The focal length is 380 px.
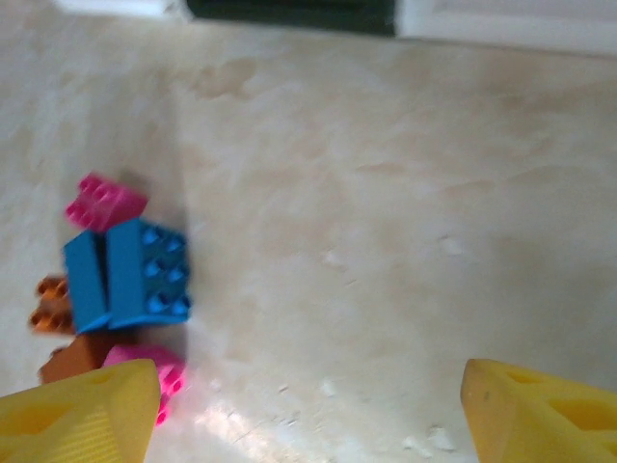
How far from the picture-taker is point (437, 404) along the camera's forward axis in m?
0.142

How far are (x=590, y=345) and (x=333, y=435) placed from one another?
100 millimetres

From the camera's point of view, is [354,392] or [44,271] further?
[44,271]

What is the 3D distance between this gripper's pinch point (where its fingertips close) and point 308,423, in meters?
0.078

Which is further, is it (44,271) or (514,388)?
(44,271)

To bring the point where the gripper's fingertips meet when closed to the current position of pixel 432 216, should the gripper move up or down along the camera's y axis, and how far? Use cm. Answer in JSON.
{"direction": "up", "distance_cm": 4.3}

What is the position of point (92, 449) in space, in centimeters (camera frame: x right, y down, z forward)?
(-3.8, 3.8, 6.6)

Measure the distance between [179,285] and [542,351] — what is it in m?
0.158

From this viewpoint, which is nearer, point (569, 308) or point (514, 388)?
point (514, 388)

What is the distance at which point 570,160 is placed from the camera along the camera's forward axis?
0.146 meters

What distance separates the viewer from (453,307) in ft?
0.487

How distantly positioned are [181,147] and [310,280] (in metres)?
0.115

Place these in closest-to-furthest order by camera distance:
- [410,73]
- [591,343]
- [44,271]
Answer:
[591,343] < [410,73] < [44,271]

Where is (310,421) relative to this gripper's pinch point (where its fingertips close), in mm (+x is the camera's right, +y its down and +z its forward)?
(0, 42, 64)

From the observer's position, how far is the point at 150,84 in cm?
24.5

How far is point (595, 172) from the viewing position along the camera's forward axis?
0.465 feet

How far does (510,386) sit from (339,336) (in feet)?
0.303

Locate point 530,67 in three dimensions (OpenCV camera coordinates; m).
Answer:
(0.095, -0.072, 0.160)

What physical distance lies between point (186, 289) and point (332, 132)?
0.355ft

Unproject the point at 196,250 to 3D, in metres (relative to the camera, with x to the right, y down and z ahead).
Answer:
(-0.059, 0.008, 0.200)

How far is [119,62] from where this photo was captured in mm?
264

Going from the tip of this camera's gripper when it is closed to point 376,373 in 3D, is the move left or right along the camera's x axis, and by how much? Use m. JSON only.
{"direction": "right", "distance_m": 0.027}

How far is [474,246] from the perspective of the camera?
0.151m

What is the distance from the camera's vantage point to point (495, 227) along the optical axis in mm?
150

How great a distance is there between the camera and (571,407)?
70 millimetres

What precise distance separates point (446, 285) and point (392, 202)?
0.043 m

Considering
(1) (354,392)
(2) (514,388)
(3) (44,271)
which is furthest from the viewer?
(3) (44,271)
